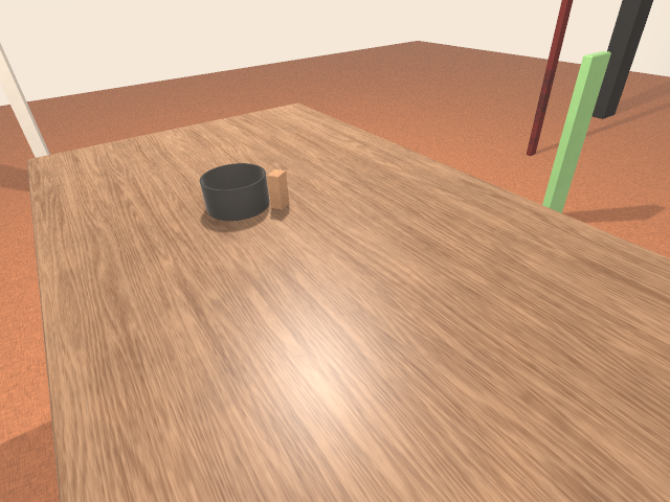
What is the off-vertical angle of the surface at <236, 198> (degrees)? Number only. 0
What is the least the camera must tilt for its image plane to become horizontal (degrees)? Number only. 56
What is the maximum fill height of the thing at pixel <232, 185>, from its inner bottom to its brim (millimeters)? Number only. 49
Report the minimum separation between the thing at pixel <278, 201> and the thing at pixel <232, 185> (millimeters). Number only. 6
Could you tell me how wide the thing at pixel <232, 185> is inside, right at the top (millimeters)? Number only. 96
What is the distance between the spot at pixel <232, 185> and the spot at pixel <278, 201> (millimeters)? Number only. 108
